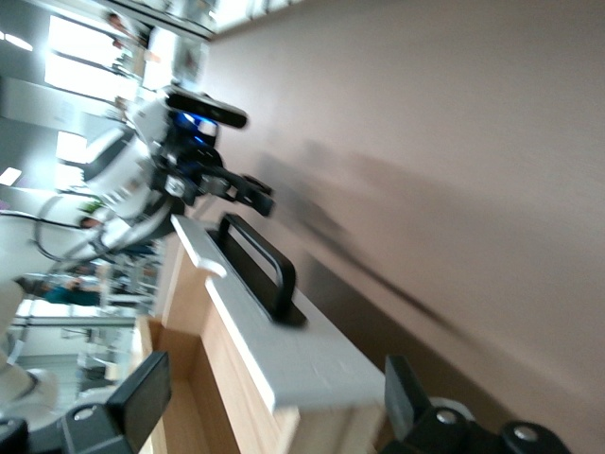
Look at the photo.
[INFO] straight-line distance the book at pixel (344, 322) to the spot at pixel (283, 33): No book in this image.
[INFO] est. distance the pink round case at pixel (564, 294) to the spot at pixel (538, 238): Not visible.
